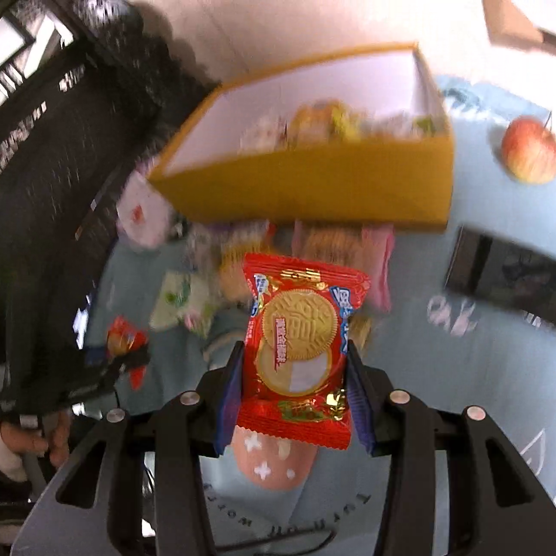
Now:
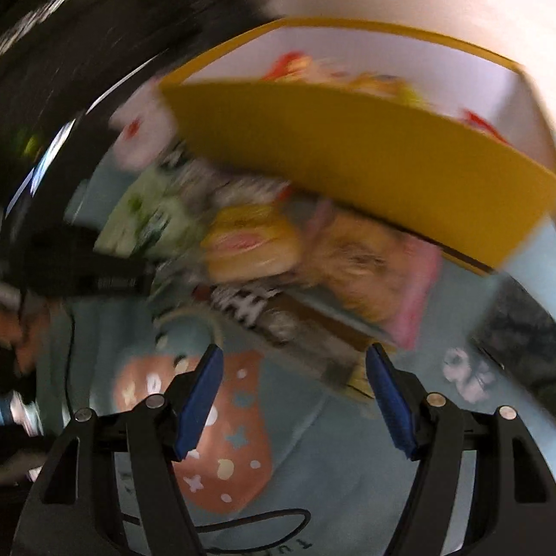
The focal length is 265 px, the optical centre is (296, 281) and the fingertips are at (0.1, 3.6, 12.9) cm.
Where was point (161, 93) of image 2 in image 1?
[150, 183]
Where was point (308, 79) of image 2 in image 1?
[253, 143]
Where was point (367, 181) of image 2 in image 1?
[318, 201]
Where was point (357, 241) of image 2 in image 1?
[327, 247]
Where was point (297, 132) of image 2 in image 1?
[259, 186]
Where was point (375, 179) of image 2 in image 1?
[322, 198]
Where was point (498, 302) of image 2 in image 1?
[460, 247]
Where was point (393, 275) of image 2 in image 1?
[359, 263]
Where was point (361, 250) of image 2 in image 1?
[331, 252]
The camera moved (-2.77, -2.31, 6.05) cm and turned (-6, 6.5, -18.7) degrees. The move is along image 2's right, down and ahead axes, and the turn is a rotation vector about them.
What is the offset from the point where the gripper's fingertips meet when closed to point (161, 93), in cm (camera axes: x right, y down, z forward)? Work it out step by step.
Match in image 1: (150, 183)
Lens distortion: too large to triangulate
Estimated depth: about 17.1 cm
Right of the camera: about -12.2 cm
Down from the camera: about -17.1 cm
From the fingertips = (right, down, depth) - fingertips = (-12.2, -17.1, 17.1) - (0.1, 3.6, 12.9) = (-12.3, -20.7, 4.2) cm
Between the fingers? no
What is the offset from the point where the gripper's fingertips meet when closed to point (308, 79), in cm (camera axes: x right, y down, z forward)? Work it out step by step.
Match in image 1: (253, 143)
Lens distortion: too large to triangulate
Estimated depth: about 15.6 cm
Right of the camera: about 0.9 cm
Down from the camera: about -15.1 cm
From the fingertips = (right, down, depth) - fingertips = (0.9, -15.1, 15.6) - (0.1, 3.6, 12.9) = (0.8, -18.7, 2.7) cm
Between the fingers? no
